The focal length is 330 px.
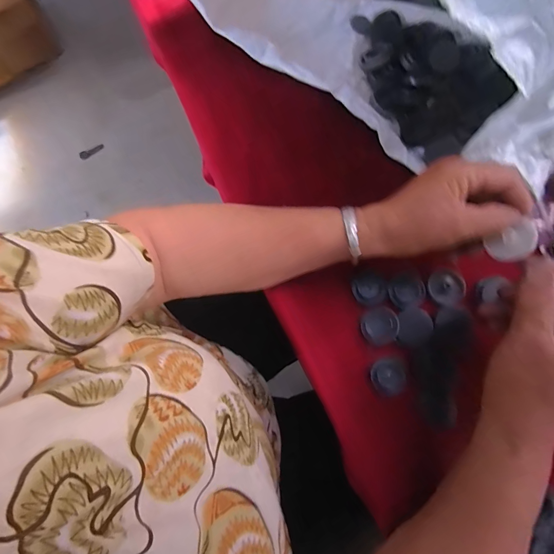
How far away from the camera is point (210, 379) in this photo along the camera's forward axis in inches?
11.09

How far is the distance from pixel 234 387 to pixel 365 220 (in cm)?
18.6

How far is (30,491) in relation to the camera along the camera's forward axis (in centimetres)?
15.5

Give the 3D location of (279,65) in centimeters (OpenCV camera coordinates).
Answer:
(0.3, -23.5, 36.4)

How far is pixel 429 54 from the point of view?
348 mm

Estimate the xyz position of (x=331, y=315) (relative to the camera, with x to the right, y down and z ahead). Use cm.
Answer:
(5.4, 3.8, 32.3)

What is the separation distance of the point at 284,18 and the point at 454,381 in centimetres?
43.3

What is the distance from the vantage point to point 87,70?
138.1 centimetres

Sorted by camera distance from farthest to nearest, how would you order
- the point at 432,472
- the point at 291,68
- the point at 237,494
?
the point at 291,68 > the point at 432,472 > the point at 237,494

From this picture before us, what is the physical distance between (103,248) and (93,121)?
1.37 metres

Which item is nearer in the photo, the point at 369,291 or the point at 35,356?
the point at 35,356

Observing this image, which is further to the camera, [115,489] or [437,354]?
[437,354]

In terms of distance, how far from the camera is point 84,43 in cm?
146.8

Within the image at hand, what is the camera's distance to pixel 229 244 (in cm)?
26.6

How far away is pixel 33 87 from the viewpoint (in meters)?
1.40

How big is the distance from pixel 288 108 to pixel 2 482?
376 millimetres

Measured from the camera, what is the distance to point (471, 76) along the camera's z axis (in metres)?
0.36

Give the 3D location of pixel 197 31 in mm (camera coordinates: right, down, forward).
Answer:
(-93, -286, 381)

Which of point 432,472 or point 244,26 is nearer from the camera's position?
point 432,472

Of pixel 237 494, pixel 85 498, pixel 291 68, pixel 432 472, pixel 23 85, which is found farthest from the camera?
pixel 23 85

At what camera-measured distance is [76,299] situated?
209 millimetres

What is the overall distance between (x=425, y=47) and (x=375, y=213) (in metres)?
0.23

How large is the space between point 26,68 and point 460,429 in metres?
1.91
